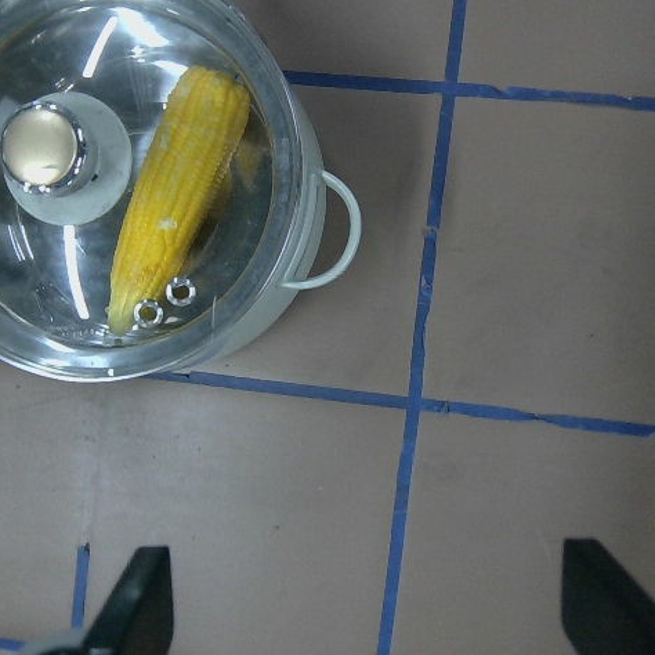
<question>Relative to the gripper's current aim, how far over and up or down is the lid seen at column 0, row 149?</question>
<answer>left: 16.3 cm and up: 12.4 cm</answer>
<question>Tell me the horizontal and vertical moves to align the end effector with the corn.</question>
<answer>left: 8.4 cm and up: 14.9 cm</answer>
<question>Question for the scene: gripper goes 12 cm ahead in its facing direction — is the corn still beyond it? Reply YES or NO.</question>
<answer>YES</answer>
